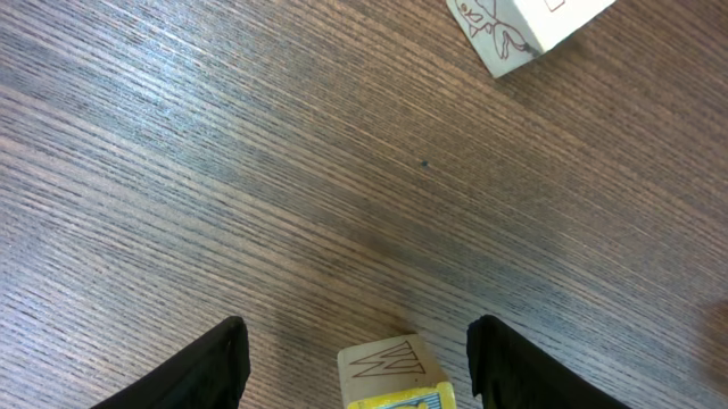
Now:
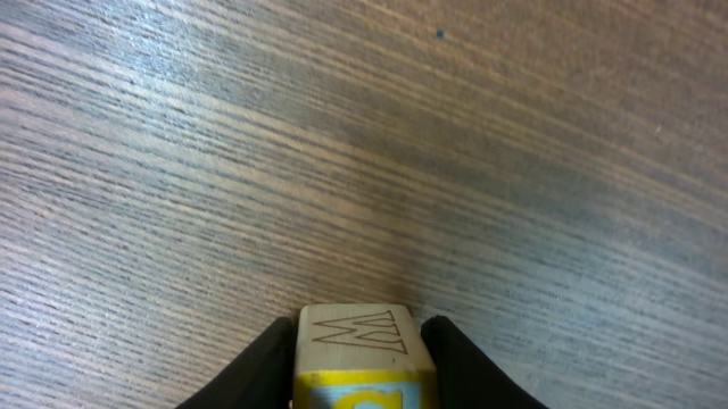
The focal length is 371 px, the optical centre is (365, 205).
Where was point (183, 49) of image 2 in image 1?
[232, 158]
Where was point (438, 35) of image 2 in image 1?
[423, 164]
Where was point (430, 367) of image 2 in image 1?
on the gripper
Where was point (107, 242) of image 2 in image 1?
[148, 298]
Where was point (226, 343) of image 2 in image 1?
hidden
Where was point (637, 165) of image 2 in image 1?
[568, 271]
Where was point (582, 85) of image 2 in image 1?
[529, 208]
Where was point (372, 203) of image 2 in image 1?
[361, 285]
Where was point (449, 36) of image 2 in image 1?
[431, 166]
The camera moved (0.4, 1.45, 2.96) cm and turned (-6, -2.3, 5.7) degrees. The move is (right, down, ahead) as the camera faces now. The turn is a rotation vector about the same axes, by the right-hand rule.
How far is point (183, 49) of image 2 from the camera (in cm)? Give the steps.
Same point in image 1: (232, 158)
Lens distortion: small
Corrected for the turn = (232, 158) rotated by (6, 2.3, -5.7) degrees = (241, 132)
Parallax in y = 132 - 49 = 83 px
Pixels from centre = 132 - 205 = -73 px
Depth = (focal length * move down - pixels from centre * move ahead) / parallax = (371 * 1.45 - (-73) * 2.96) / 83 = (537.95 - (-216.08)) / 83 = 754.03 / 83 = 9.1 cm
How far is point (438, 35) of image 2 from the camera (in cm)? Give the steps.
Same point in image 1: (423, 164)
Lens distortion: small
Corrected for the turn = (423, 164) rotated by (6, 2.3, -5.7) degrees = (433, 117)
Parallax in y = 117 - 35 = 82 px
Pixels from centre = 117 - 205 = -88 px
Depth = (focal length * move down - pixels from centre * move ahead) / parallax = (371 * 1.45 - (-88) * 2.96) / 82 = (537.95 - (-260.48)) / 82 = 798.43 / 82 = 9.7 cm
